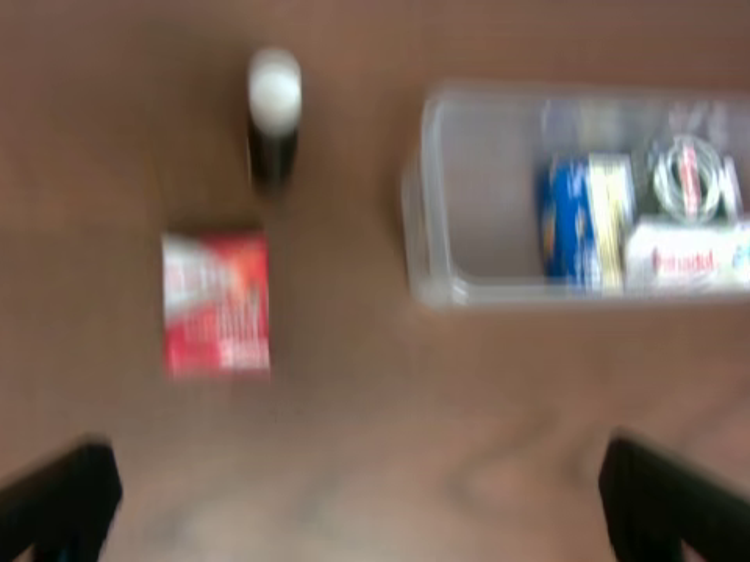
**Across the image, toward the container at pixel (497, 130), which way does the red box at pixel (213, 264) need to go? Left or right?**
Right.

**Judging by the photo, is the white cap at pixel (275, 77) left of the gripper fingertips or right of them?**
Left.

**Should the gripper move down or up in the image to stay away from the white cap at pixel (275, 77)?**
Down.

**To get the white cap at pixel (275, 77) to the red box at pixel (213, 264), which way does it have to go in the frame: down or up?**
Down.

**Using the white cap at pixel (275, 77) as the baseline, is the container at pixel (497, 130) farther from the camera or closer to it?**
Farther.

